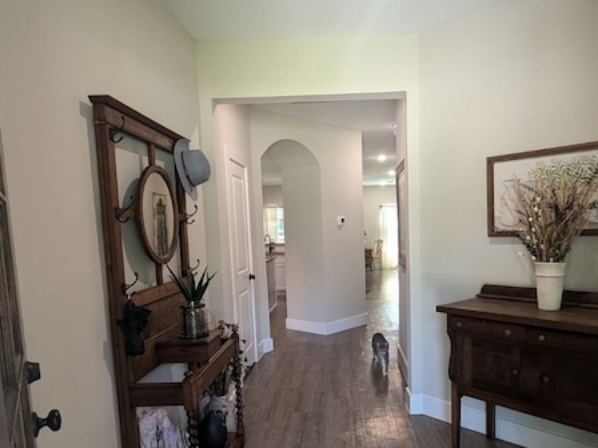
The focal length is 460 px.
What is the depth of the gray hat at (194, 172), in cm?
261.2
